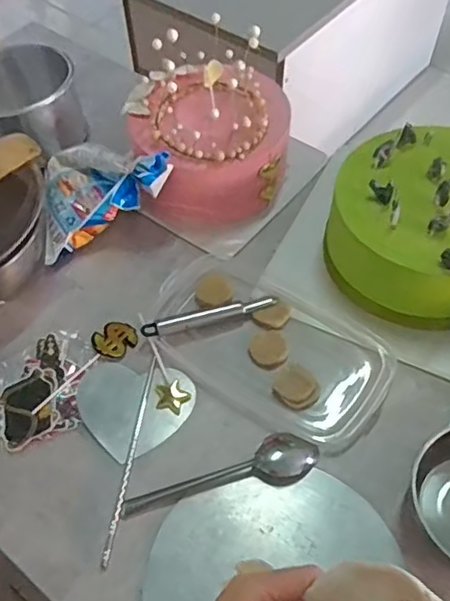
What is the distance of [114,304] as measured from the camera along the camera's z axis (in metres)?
0.629

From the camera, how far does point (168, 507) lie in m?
0.478

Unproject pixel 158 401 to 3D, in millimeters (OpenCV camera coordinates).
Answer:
(-64, 96, 535)

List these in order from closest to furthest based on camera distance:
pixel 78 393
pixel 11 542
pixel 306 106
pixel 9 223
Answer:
1. pixel 11 542
2. pixel 78 393
3. pixel 9 223
4. pixel 306 106

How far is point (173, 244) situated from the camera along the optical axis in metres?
0.655

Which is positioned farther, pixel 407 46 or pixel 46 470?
pixel 407 46

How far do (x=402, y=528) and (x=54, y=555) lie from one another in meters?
0.292

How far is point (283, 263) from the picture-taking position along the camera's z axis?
2.066 feet

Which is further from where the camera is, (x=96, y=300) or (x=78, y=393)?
(x=96, y=300)

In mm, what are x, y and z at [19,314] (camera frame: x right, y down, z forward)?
(-218, 16, 604)

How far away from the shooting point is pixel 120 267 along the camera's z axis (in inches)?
25.34

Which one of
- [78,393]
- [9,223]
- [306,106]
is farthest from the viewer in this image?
[306,106]

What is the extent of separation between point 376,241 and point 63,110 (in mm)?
410

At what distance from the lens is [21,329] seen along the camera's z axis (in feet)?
1.958

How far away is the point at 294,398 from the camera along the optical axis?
1.744ft

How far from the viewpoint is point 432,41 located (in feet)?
5.102

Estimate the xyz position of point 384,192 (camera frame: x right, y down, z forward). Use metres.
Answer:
(0.148, -0.099, 0.552)

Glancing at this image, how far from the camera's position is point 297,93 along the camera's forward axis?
148.4cm

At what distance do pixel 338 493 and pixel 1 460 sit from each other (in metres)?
0.305

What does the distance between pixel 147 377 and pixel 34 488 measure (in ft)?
0.470

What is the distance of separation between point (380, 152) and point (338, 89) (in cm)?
100.9

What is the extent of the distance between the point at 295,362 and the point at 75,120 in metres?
0.425
